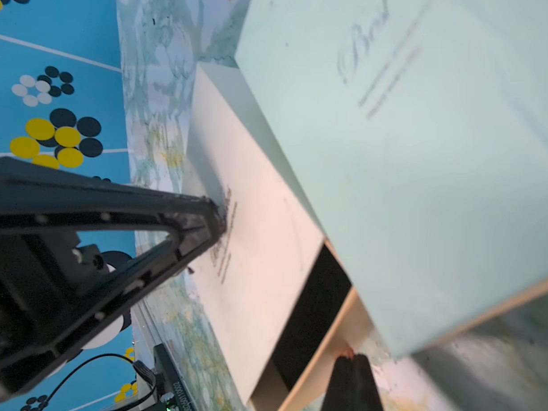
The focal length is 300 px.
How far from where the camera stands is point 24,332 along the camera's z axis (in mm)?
124

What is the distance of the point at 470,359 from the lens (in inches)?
2.99

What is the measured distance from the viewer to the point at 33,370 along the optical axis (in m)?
0.12

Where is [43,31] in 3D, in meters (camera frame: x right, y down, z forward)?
(-0.285, -0.210, 0.460)

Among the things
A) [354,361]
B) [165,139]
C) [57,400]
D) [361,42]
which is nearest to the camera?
[361,42]

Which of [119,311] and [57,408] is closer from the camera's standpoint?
[119,311]

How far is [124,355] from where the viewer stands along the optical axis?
2.134 feet

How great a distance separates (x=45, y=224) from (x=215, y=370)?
19.4cm

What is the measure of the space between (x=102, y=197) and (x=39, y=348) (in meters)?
0.05

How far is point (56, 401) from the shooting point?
0.61 m

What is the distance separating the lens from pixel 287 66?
0.258ft

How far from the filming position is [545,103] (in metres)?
0.03

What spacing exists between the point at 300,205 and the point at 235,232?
0.133ft

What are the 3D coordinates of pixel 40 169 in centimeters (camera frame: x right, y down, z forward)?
(-8.4, -1.3, 13.5)

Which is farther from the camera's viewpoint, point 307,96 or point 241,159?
point 241,159

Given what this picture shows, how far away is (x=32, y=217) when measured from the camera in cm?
11.4

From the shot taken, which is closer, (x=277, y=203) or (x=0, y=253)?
(x=277, y=203)

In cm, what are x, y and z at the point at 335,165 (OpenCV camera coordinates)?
(1.4, -0.9, 6.6)

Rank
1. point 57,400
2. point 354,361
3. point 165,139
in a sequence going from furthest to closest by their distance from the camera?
point 57,400, point 165,139, point 354,361

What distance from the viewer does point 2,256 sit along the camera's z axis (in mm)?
118

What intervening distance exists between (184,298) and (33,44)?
379mm

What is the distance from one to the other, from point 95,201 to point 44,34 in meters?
0.46

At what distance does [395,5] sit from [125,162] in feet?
1.83
